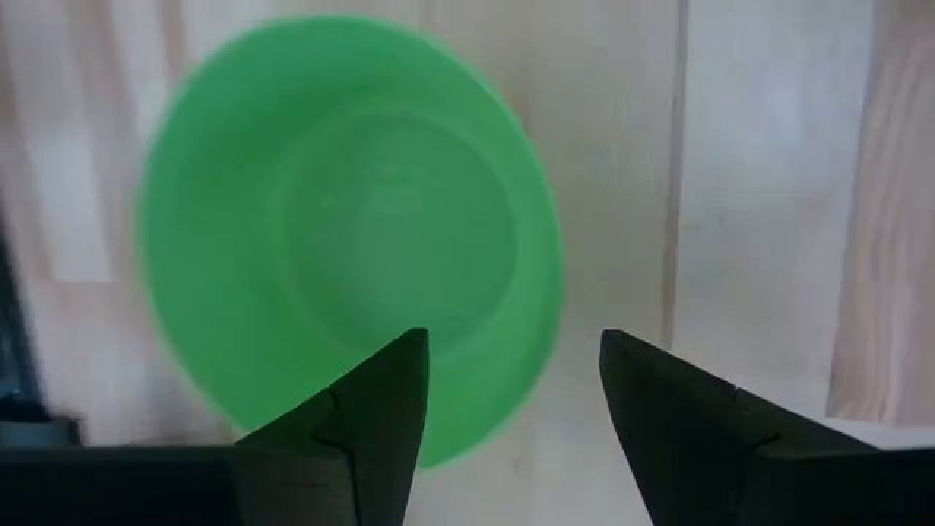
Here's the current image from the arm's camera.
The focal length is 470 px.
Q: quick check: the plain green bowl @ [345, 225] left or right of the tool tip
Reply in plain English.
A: Compared with the jaws, the plain green bowl is off to the left.
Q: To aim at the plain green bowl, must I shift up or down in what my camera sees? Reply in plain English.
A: In the wrist camera image, pointing straight at the plain green bowl requires the gripper to move up.
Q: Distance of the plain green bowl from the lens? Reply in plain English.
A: Relative to the camera, the plain green bowl sits at a depth of 165 millimeters.
